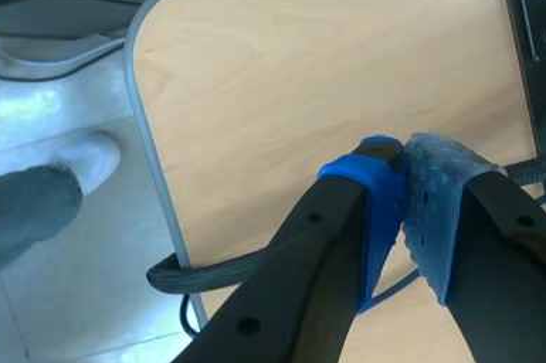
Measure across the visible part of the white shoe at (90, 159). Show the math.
Real size: about 9.4 cm
Opposite edges: (73, 142), (108, 177)
Apparent size = sqrt((108 - 73)^2 + (177 - 142)^2) = 49 px
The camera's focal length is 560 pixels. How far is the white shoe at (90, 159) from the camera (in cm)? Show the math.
Distance from the camera = focal length * real size / apparent size = 560 * 9.4 / 49 = 107.4 cm
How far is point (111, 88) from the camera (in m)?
1.099
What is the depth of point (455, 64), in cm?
35.1
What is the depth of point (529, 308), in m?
0.082
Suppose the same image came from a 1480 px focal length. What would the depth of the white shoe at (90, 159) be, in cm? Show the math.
Distance from the camera = focal length * real size / apparent size = 1480 * 9.4 / 49 = 283.9 cm
